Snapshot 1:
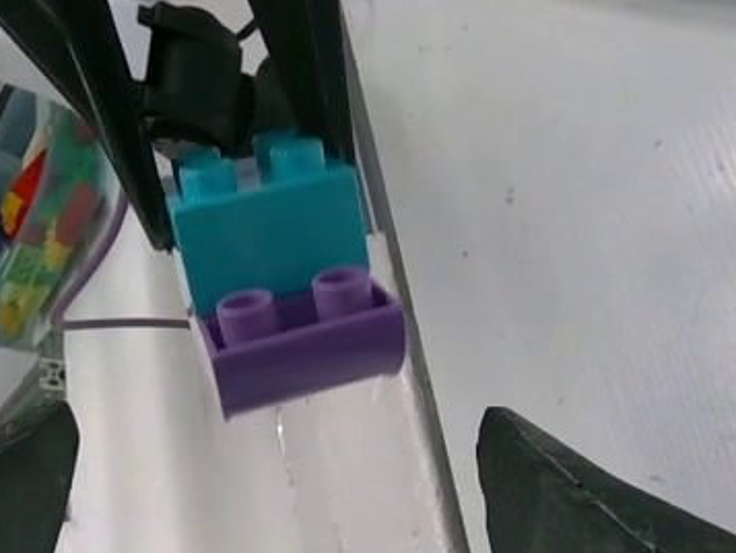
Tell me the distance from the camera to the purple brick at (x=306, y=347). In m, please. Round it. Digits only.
0.12
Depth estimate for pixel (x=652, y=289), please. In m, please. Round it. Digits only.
0.37
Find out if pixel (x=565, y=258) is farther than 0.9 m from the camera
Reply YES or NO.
NO
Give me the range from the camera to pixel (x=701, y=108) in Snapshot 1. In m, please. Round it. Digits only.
0.37
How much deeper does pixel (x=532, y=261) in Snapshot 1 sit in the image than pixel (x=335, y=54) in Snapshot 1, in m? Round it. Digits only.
0.28
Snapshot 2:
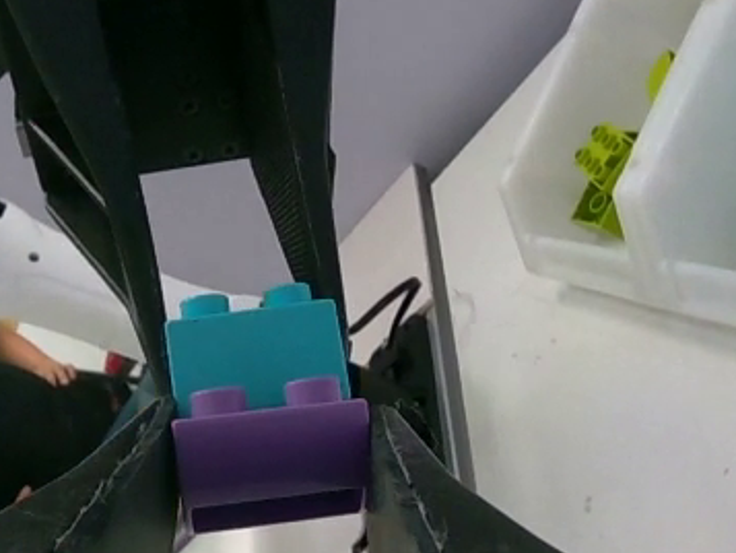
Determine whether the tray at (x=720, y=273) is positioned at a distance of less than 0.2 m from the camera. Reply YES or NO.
NO
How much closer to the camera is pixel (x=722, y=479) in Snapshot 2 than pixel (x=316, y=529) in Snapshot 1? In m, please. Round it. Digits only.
0.12
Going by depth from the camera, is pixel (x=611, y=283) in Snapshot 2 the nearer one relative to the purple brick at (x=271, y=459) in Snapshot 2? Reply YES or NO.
NO
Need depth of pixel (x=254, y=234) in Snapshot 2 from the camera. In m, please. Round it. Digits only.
0.88
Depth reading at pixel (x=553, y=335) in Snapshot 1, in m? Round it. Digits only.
0.40
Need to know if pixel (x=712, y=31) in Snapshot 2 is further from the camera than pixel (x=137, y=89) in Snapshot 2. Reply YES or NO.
YES
